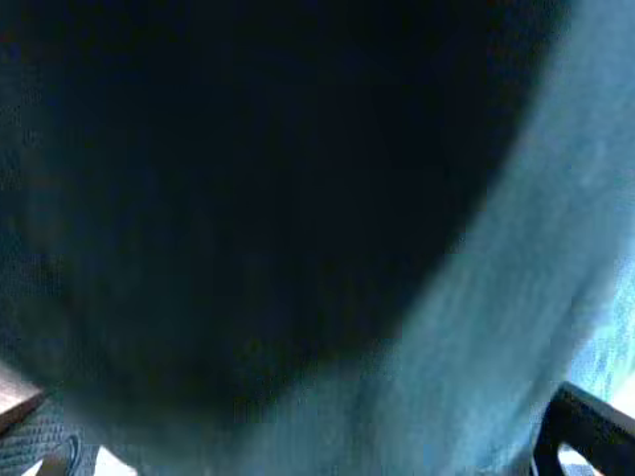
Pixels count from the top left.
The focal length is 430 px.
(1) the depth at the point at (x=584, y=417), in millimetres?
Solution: 74 millimeters or so.
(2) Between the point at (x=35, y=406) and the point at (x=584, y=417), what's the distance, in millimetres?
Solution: Somewhere around 95 millimeters.
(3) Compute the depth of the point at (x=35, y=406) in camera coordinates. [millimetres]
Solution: Looks like 73 millimeters.
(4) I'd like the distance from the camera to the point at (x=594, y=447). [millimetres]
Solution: 71 millimeters, roughly.
